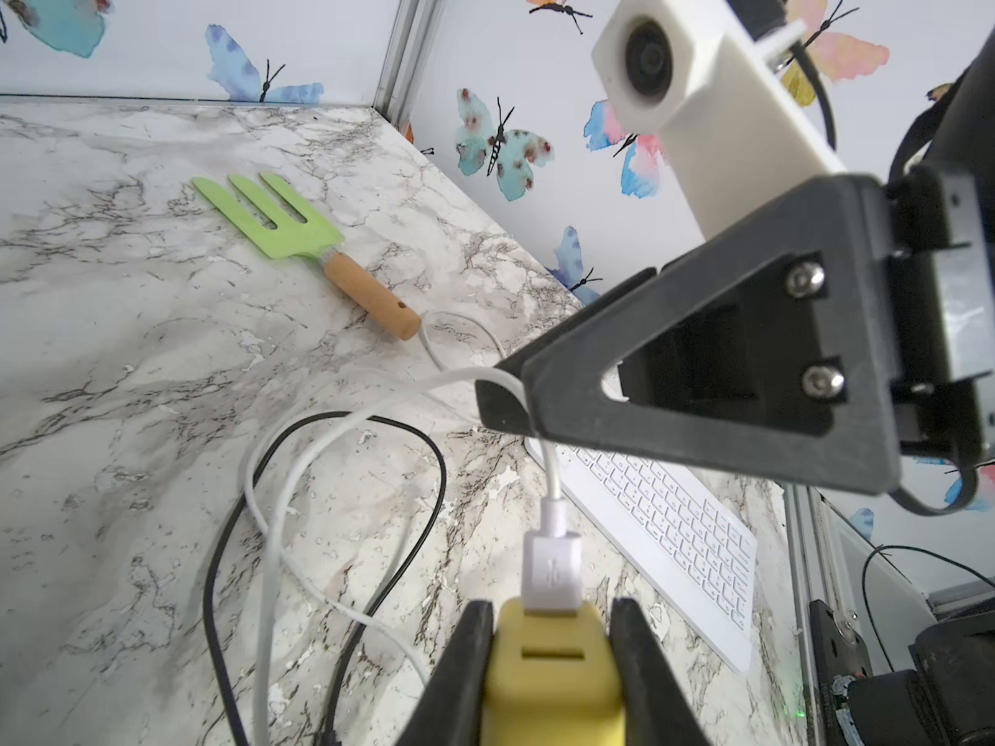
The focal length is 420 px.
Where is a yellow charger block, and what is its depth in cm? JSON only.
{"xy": [554, 685], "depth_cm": 6.9}
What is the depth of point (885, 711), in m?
0.33
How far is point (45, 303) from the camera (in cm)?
21.6
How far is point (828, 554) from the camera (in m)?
0.53
